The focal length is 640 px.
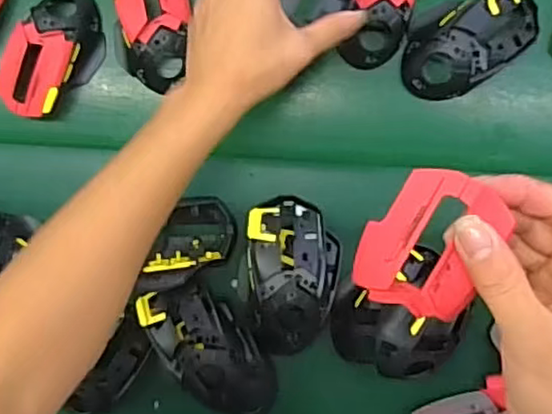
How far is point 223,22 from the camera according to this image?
1.366 ft

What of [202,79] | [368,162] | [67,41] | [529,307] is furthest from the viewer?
[368,162]

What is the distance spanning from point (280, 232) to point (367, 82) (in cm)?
15.4

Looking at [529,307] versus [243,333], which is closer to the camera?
[529,307]

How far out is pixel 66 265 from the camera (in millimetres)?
350

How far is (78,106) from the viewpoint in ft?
1.83

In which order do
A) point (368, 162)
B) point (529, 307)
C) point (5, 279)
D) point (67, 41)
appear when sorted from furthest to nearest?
point (368, 162), point (67, 41), point (5, 279), point (529, 307)

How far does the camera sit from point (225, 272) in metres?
0.56

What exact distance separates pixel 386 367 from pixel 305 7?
11.75 inches

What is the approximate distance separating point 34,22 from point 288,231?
280 millimetres

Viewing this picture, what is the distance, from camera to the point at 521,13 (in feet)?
1.81

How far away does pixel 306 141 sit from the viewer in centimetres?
58.8

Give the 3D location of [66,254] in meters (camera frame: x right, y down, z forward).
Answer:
(-0.120, 0.027, 0.352)

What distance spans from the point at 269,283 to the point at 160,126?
18.1 centimetres

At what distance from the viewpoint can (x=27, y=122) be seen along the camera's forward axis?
0.55 metres

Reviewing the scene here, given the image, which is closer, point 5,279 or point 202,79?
point 5,279

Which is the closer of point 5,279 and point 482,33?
point 5,279

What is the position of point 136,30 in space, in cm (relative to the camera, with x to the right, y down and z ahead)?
(-11.8, -14.8, 52.1)

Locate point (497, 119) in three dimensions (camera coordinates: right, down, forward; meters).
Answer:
(0.187, -0.075, 0.570)

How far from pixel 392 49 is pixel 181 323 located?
29.4 centimetres

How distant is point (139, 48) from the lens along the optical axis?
0.53m

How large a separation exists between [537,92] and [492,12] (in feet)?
0.26

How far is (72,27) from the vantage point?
532 millimetres
